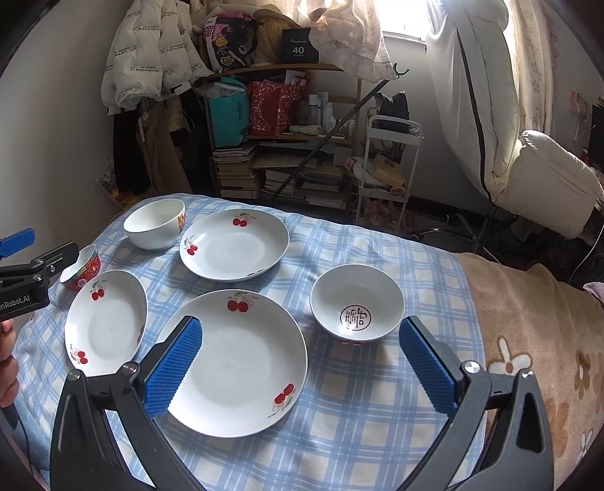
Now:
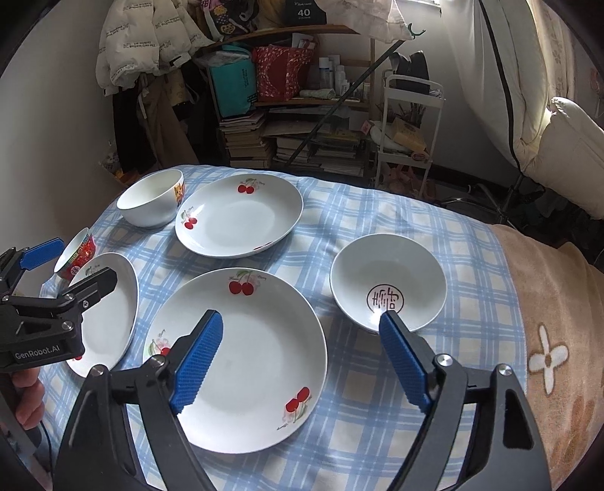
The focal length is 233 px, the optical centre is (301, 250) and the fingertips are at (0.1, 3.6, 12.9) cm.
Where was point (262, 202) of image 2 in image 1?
[253, 234]
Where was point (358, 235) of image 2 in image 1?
[334, 265]
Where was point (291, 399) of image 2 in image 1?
[279, 393]
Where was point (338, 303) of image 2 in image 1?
[317, 319]
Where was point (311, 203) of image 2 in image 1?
[296, 237]
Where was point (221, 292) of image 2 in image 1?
[220, 309]
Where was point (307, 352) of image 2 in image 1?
[292, 357]
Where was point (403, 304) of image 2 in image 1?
[370, 321]
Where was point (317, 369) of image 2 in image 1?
[299, 371]
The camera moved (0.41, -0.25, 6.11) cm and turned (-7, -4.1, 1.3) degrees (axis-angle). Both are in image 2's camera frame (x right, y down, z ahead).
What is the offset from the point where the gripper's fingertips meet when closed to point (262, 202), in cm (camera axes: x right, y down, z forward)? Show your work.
Same point in image 1: (253, 234)
Lens distortion: small
With the camera's turn undone = (253, 234) rotated by (7, 4.1, -1.3) degrees = (269, 206)
Shift in x = 269 − 262 = 7 px, too small to triangulate
Depth ≈ 36.4 cm
Right of the camera ≈ -6.2 cm
Down from the camera ≈ -7.8 cm
From the fingertips = (right, down, depth) − fingertips = (-6.2, -7.8, 36.4) − (0.1, 3.6, 12.9) = (-6.3, -11.4, 23.5) cm
Is that point where the fingertips would close? no
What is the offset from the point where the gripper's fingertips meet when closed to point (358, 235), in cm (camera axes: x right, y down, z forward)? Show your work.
Same point in image 1: (334, 265)
Lens distortion: small
With the camera's turn undone = (334, 265) rotated by (7, 4.1, -1.3) degrees = (351, 236)
Shift in x = 351 − 358 = -7 px, too small to triangulate
Depth ≈ 29.4 cm
Right of the camera ≈ 7.4 cm
Down from the camera ≈ -2.0 cm
From the fingertips = (right, down, depth) − fingertips = (7.4, -2.0, 29.4) − (0.1, 3.6, 12.9) = (7.3, -5.6, 16.5) cm
Is that point where the fingertips would close? no
